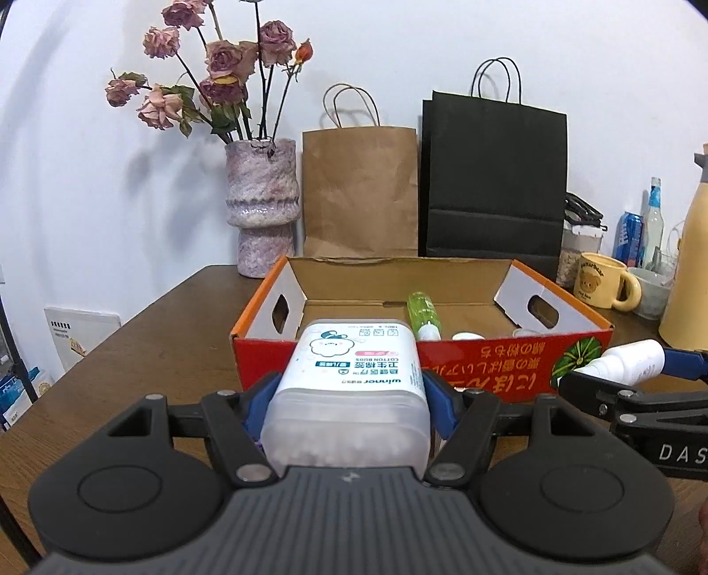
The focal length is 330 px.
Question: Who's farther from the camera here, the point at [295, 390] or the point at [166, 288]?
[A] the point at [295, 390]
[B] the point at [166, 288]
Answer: B

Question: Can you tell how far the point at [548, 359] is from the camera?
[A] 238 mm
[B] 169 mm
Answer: A

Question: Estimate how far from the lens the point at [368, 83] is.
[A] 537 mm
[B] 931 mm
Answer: A

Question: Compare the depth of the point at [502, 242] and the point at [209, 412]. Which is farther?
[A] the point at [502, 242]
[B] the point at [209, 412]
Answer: A

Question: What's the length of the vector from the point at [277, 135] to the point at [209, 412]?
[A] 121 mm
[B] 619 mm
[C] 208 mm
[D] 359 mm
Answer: B

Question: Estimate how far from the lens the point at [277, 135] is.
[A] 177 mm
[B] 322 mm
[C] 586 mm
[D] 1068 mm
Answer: C

